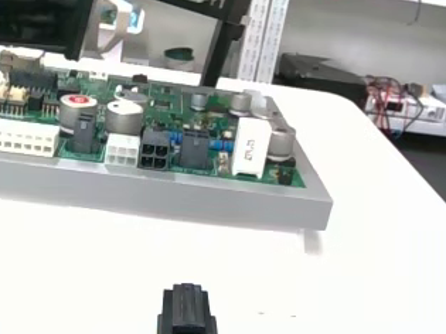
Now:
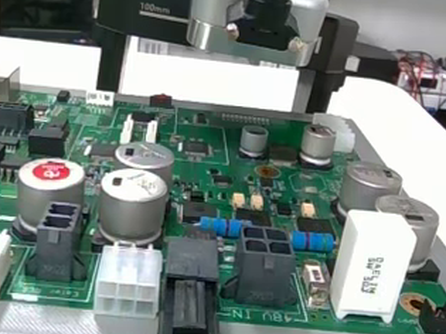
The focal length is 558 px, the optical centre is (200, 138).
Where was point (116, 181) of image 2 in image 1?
[115, 105]
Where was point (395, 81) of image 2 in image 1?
[363, 103]
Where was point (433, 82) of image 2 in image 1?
[399, 106]
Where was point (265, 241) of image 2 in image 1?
[195, 133]
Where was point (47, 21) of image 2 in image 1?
[31, 38]
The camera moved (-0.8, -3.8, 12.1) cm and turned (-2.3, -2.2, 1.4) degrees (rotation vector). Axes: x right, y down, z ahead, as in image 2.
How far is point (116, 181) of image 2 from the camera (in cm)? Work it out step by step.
In image 1: (115, 105)
Lens distortion: small
Corrected for the turn = (115, 105) rotated by (2.3, 2.2, -1.4) degrees = (136, 85)
Parallax in y = 85 - 181 = -96 px
Pixels from centre = 85 - 138 = -53 px
Depth = (focal length · move down - pixels from centre · move ahead) / parallax = (558 · (-3.8) - (-53) · 12.1) / (-96) = (-2120.4 - (-641.3)) / (-96) = -1479.1 / (-96) = 15.4 cm
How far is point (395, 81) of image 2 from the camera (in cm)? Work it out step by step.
In image 1: (363, 103)
Lens distortion: small
Corrected for the turn = (363, 103) rotated by (2.3, 2.2, -1.4) degrees = (386, 76)
Parallax in x = 386 - 395 = -9 px, too small to triangulate
Depth ≈ 263.1 cm
